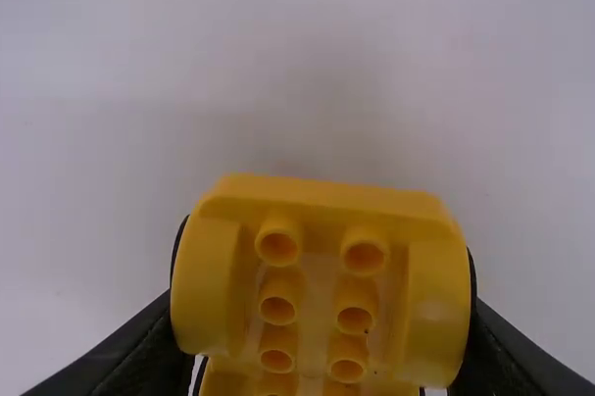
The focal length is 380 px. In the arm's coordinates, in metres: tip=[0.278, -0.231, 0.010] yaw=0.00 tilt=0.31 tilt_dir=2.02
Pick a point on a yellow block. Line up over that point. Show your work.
Yellow block: at (320, 270)
Spot straight below the gripper: (311, 303)
Error right in the picture: about 0.004 m
Error up in the picture: about 0.018 m
Picture right, in the arm's axes = (cos(yaw), sin(yaw)) = (cos(0.00), sin(0.00)) = (1.000, 0.000)
Picture up, in the arm's axes = (-sin(yaw), cos(yaw)) = (0.000, 1.000)
Move = error right * picture right + error up * picture up = 0.004 * (1.000, 0.000) + 0.018 * (0.000, 1.000) = (0.004, 0.018) m
Target = tip + move = (0.278, -0.231) + (0.004, 0.018) = (0.282, -0.213) m
Distance to move = sqrt(0.004^2 + 0.018^2) = 0.018 m
Lined up already (within 0.02 m)? 0.018 < 0.02, so yes
